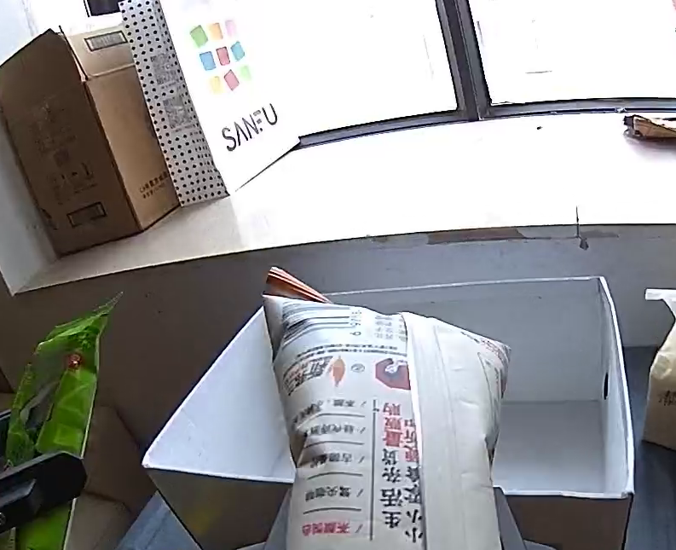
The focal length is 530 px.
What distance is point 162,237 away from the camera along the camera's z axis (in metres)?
0.770

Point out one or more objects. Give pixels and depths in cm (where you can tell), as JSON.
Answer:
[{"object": "pale windowsill", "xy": [485, 223], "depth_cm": 47.6}, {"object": "white open box", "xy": [613, 377]}, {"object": "white printed snack bag", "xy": [391, 547], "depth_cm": 8.0}]

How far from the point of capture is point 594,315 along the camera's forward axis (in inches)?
14.41

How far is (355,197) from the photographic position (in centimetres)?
65.3

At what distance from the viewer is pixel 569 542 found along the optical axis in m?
0.212

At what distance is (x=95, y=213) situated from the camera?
0.856 metres

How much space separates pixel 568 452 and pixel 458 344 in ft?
0.986

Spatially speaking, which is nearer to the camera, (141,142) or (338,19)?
(141,142)

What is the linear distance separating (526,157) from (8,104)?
0.875 metres

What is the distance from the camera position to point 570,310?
373 millimetres

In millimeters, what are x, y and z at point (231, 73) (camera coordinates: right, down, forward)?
(-203, -382, 924)

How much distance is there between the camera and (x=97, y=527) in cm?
79.7

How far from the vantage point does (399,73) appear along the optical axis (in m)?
1.007

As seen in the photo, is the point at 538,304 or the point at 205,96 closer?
the point at 538,304

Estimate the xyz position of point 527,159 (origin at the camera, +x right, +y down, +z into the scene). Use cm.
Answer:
(23.7, -15.5, 63.5)

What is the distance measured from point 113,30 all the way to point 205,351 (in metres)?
0.592

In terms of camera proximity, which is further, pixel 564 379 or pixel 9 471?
pixel 564 379

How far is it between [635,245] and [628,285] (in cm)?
4.1
